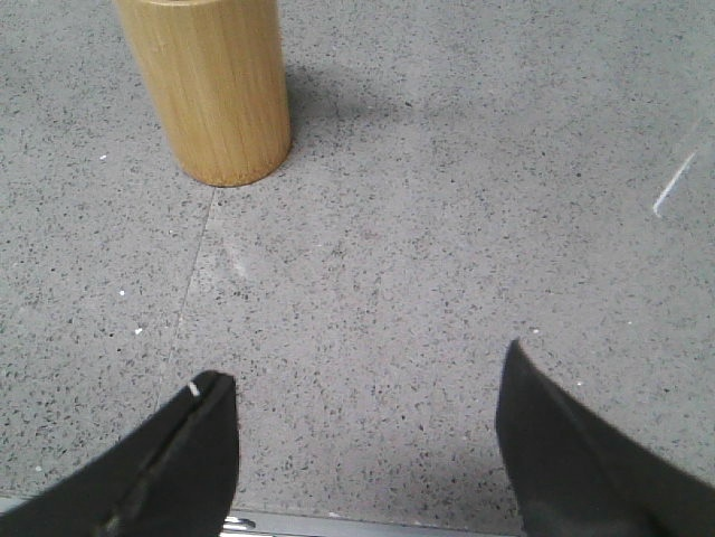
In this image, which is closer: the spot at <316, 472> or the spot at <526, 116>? The spot at <316, 472>
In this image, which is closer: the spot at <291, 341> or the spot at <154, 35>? The spot at <154, 35>
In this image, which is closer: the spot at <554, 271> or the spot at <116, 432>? The spot at <116, 432>
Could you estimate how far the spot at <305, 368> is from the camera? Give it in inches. 11.6 inches
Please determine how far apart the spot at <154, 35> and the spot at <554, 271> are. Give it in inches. 9.8 inches
